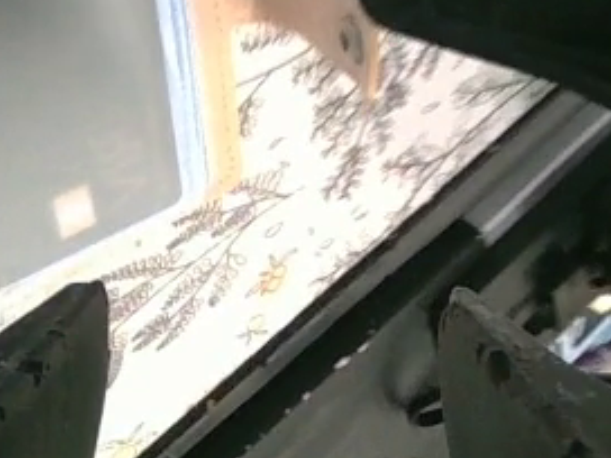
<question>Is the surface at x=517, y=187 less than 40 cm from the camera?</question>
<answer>yes</answer>
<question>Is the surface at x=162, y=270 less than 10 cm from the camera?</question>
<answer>no</answer>
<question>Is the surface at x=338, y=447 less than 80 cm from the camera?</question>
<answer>yes</answer>
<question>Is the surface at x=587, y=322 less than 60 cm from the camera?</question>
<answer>yes</answer>
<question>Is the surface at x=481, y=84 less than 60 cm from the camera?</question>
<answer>yes</answer>
